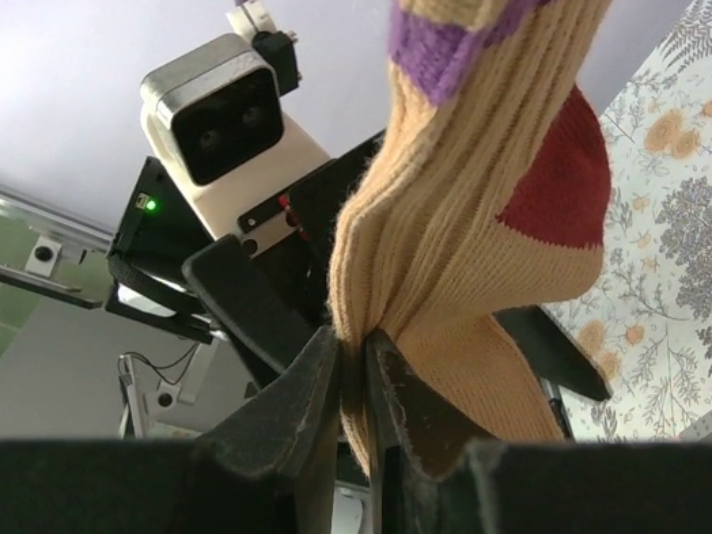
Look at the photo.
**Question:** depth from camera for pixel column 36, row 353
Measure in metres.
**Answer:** About 2.163m from the camera.

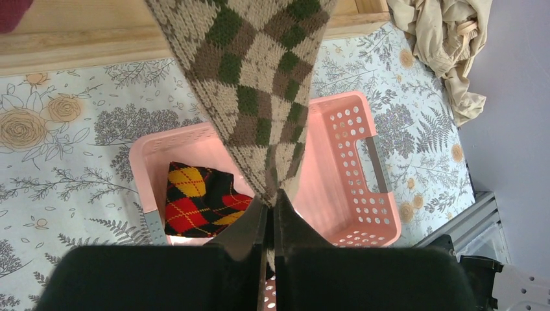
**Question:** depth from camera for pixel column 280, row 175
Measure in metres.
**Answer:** About 0.142m from the camera.

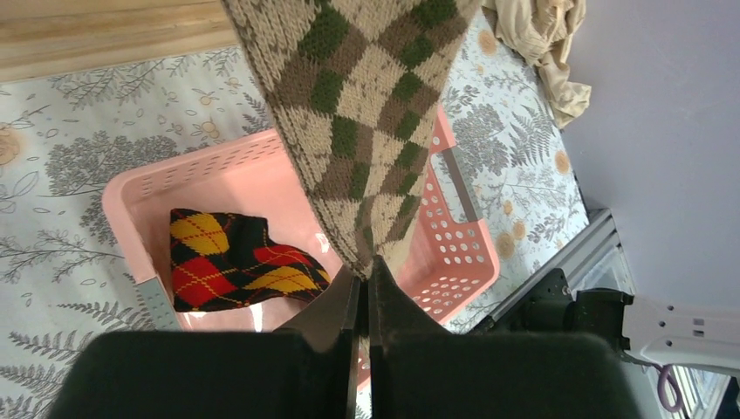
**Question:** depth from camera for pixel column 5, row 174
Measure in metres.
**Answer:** About 0.255m from the camera.

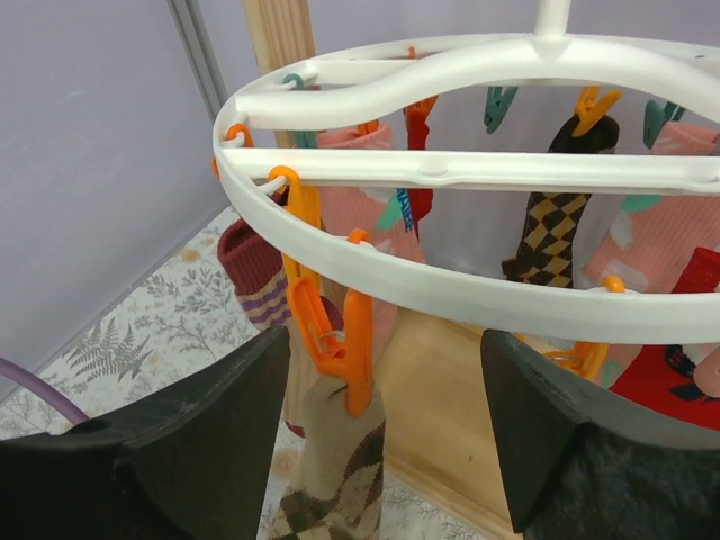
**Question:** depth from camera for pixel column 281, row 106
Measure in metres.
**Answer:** About 0.262m from the camera.

